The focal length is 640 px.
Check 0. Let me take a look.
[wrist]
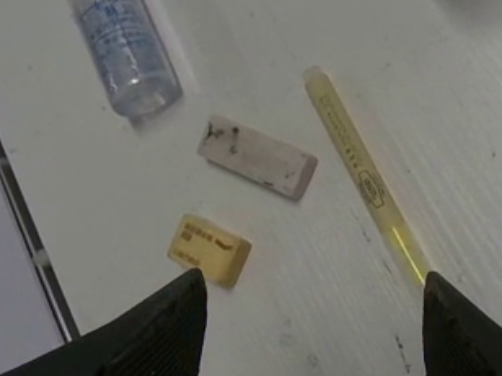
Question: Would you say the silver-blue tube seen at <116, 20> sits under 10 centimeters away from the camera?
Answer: No

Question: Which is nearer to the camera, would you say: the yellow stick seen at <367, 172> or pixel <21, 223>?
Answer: The nearer one is the yellow stick seen at <367, 172>.

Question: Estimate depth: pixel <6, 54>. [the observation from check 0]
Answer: It's about 38.7 centimeters away.

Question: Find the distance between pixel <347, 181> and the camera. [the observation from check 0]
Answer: It's 27.7 centimeters away.

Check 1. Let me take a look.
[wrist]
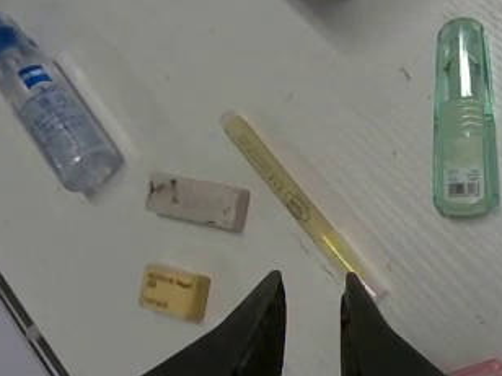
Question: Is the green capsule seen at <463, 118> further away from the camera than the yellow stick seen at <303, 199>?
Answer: No

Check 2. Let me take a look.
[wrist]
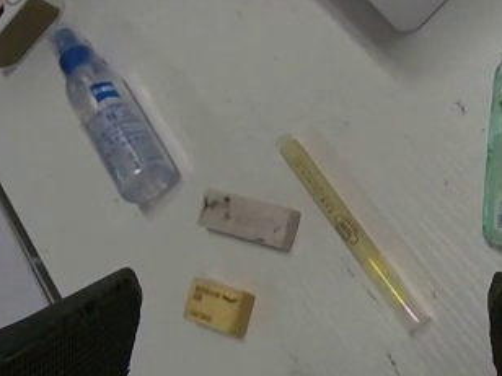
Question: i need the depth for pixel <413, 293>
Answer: 28.8 centimeters.

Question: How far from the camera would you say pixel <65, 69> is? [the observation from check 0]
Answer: 36.4 centimeters or so.

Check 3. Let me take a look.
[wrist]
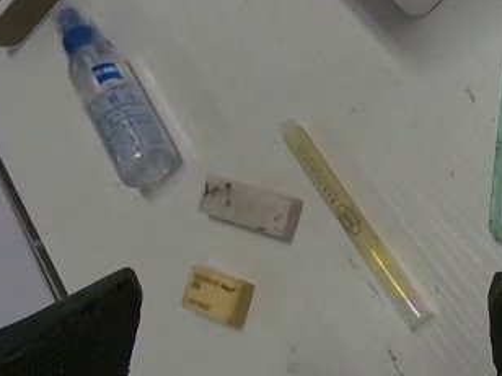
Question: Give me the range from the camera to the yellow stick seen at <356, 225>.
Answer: Around 29.0 centimeters.

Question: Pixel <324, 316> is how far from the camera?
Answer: I'd estimate 30.0 centimeters.

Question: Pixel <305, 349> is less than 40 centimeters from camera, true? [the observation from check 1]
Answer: Yes

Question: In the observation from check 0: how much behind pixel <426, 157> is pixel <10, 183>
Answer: By about 11.0 centimeters.

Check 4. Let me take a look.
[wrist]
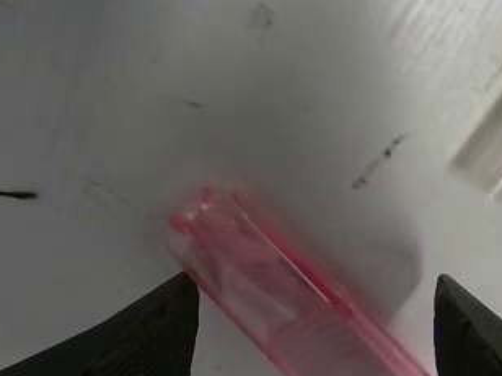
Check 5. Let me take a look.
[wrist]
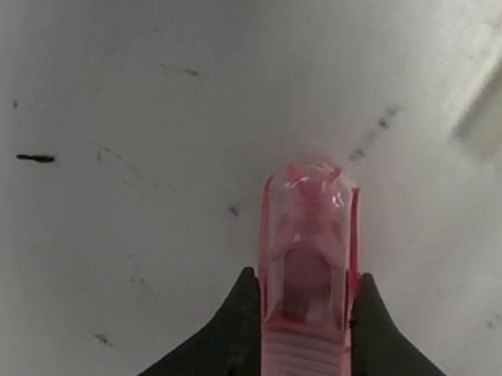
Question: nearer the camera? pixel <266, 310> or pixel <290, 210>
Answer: Pixel <266, 310> is closer.

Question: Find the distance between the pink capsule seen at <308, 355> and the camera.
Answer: 13.3 centimeters, roughly.

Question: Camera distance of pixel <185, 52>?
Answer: Roughly 14.0 centimeters from the viewpoint.

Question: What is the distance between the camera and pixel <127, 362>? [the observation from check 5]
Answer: Around 17.8 centimeters.

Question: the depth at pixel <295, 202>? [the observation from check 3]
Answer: Estimated at 31.3 centimeters.

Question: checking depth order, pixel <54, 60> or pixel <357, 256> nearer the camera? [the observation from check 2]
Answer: Pretty sure it's pixel <357, 256>.

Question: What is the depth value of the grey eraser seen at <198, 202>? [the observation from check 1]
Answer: The depth is 32.5 centimeters.

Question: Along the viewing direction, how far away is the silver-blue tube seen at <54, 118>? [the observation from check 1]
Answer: Maybe 35.5 centimeters.

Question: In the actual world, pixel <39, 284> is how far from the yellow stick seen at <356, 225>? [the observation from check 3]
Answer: The distance is about 21.7 centimeters.

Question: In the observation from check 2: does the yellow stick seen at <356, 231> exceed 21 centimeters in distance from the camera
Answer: Yes

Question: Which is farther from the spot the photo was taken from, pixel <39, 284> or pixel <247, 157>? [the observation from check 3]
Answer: Pixel <39, 284>, it's more distant.

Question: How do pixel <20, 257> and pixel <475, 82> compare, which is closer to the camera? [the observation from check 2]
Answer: Pixel <475, 82>, it seems.

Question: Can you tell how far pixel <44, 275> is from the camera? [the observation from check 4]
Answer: Roughly 15.3 centimeters.

